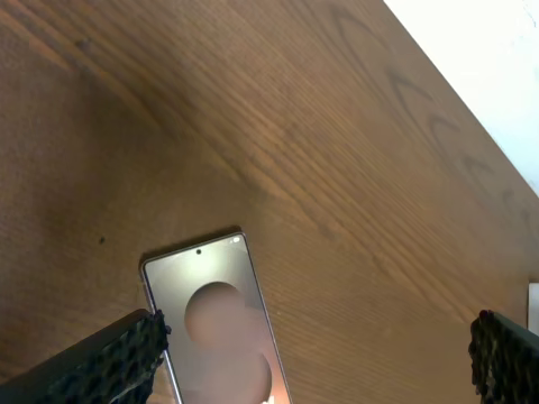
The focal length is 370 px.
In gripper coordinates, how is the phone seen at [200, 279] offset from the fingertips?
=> Left by 0.082m, down by 0.087m, forward by 0.133m.
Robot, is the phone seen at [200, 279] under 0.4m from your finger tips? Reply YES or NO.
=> YES.
